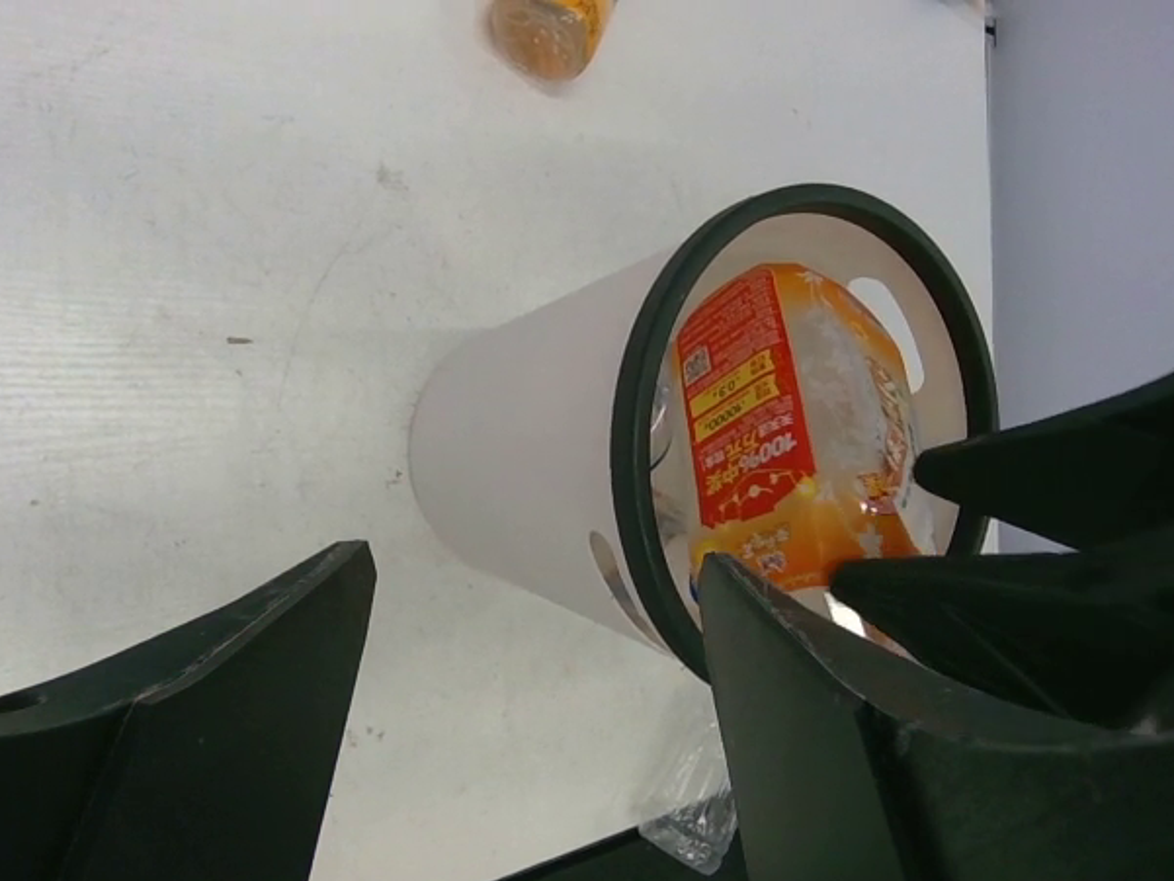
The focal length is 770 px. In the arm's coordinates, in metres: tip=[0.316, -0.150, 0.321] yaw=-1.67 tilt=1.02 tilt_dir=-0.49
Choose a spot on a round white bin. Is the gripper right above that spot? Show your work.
Round white bin: at (534, 458)
Spot straight below the gripper: (252, 515)
Gap right in the picture ≈ 0.080 m
Gap up in the picture ≈ 0.028 m
Picture right, in the arm's axes = (cos(yaw), sin(yaw)) = (cos(-1.67), sin(-1.67)) = (-0.099, -0.995)
Picture up, in the arm's axes = (-sin(yaw), cos(yaw)) = (0.995, -0.099)
Move = gap right × picture right + gap up × picture up = 0.080 × (-0.099, -0.995) + 0.028 × (0.995, -0.099) = (0.020, -0.082) m
Target = tip + move = (0.316, -0.150) + (0.020, -0.082) = (0.336, -0.232) m
Distance to move = √(0.020² + (-0.082)²) = 0.084 m
Lined up (within 0.02 m)? 0.084 ≥ 0.02, so no
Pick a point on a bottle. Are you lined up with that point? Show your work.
Bottle: at (547, 38)
Spot straight below the gripper: (252, 515)
Gap right in the picture ≈ 0.150 m
Gap up in the picture ≈ 0.283 m
Picture right, in the arm's axes = (cos(yaw), sin(yaw)) = (cos(-1.67), sin(-1.67)) = (-0.099, -0.995)
Picture up, in the arm's axes = (-sin(yaw), cos(yaw)) = (0.995, -0.099)
Move = gap right × picture right + gap up × picture up = 0.150 × (-0.099, -0.995) + 0.283 × (0.995, -0.099) = (0.267, -0.177) m
Target = tip + move = (0.316, -0.150) + (0.267, -0.177) = (0.583, -0.327) m
Distance to move = √(0.267² + (-0.177)²) = 0.320 m
Lined up (within 0.02 m)? 0.320 ≥ 0.02, so no
